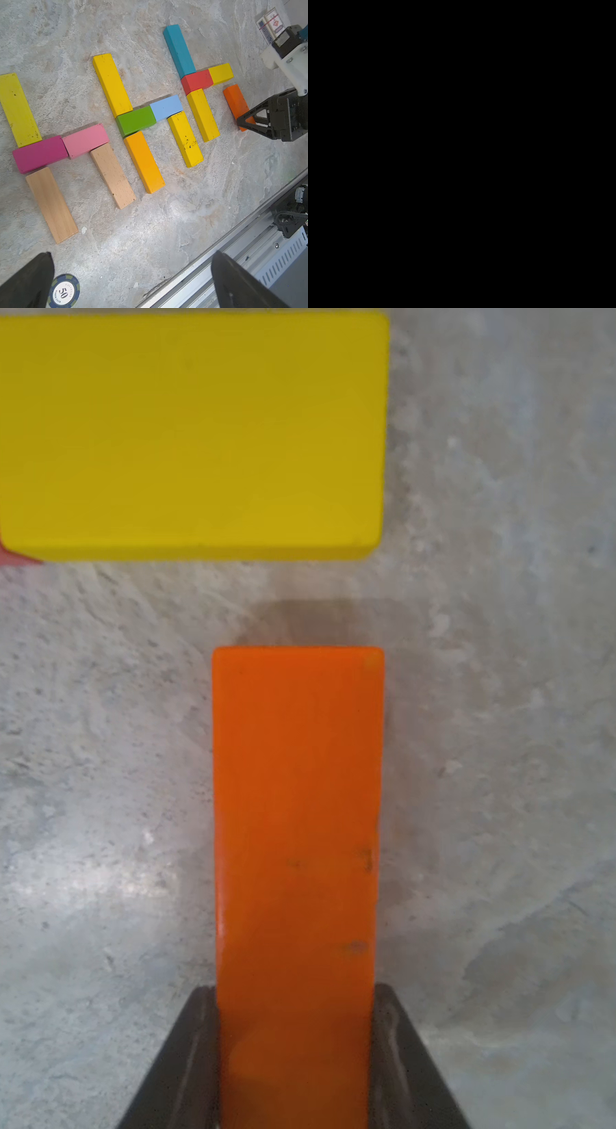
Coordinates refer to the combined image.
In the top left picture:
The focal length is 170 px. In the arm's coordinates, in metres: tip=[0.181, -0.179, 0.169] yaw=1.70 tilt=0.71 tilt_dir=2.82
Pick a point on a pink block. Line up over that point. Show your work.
Pink block: pixel (85, 140)
Going straight down, the gripper lands at: (93, 218)
Gap right in the image ≈ -0.016 m
Gap up in the image ≈ 0.103 m
Image right, in the arm's axes = (cos(yaw), sin(yaw)) = (cos(1.70), sin(1.70)) = (-0.129, 0.992)
Image up, in the arm's axes = (-sin(yaw), cos(yaw)) = (-0.992, -0.129)
Move = gap right × image right + gap up × image up = -0.016 × (-0.129, 0.992) + 0.103 × (-0.992, -0.129) = (-0.100, -0.029) m
Goal = tip + move = (0.181, -0.179) + (-0.100, -0.029) = (0.081, -0.208) m
Length of the move = √((-0.100)² + (-0.029)²) = 0.104 m
Lined up before moving (within 0.02 m)? 0.104 ≥ 0.02, so no
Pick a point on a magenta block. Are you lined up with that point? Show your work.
Magenta block: pixel (39, 154)
Going straight down, the gripper lands at: (93, 218)
Gap right in the image ≈ -0.073 m
Gap up in the image ≈ 0.080 m
Image right, in the arm's axes = (cos(yaw), sin(yaw)) = (cos(1.70), sin(1.70)) = (-0.129, 0.992)
Image up, in the arm's axes = (-sin(yaw), cos(yaw)) = (-0.992, -0.129)
Move = gap right × image right + gap up × image up = -0.073 × (-0.129, 0.992) + 0.080 × (-0.992, -0.129) = (-0.070, -0.083) m
Goal = tip + move = (0.181, -0.179) + (-0.070, -0.083) = (0.111, -0.262) m
Length of the move = √((-0.070)² + (-0.083)²) = 0.109 m
Lined up (within 0.02 m)? 0.109 ≥ 0.02, so no
